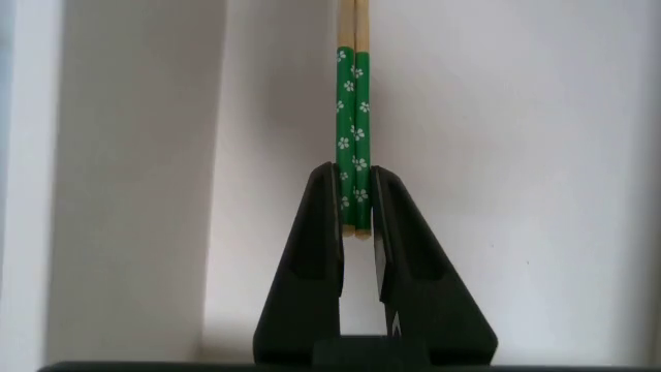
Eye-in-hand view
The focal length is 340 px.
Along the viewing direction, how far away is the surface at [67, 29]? 4.9 in
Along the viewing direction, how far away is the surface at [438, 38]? 9.4 in
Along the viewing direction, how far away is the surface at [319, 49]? 9.6 in
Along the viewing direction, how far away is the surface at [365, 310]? 9.1 in
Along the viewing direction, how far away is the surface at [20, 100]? 4.8 in
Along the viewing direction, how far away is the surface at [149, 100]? 6.8 in
